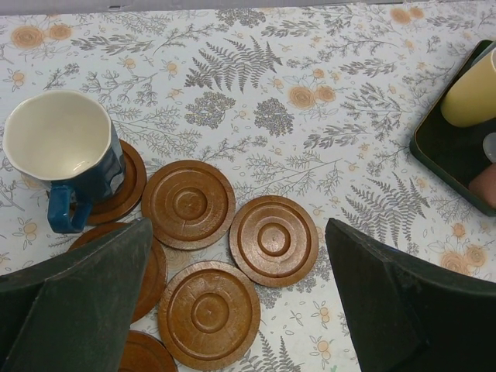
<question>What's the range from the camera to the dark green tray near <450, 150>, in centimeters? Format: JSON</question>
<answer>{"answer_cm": 46.0}</answer>
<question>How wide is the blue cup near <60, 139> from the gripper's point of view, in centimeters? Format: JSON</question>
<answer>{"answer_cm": 7.3}</answer>
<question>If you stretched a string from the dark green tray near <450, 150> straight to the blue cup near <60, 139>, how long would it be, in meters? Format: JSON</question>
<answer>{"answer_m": 0.521}</answer>
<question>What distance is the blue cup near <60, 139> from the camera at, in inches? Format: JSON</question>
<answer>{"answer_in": 11.2}</answer>
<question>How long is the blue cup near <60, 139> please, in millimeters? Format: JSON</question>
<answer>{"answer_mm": 107}</answer>
